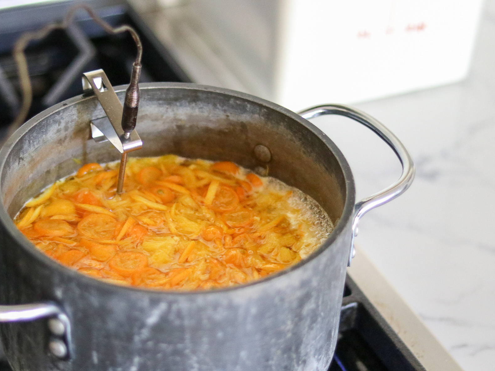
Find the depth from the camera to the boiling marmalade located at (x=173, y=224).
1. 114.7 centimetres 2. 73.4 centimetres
2
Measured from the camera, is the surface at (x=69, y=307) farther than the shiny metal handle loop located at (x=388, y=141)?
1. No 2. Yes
1
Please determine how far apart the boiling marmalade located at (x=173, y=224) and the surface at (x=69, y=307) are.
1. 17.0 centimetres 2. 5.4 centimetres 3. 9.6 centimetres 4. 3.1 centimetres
1
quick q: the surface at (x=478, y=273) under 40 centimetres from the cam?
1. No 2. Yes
1
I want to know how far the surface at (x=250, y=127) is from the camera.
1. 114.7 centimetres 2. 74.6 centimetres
2
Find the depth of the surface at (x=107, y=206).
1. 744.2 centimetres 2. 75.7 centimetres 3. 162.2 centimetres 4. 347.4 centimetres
2
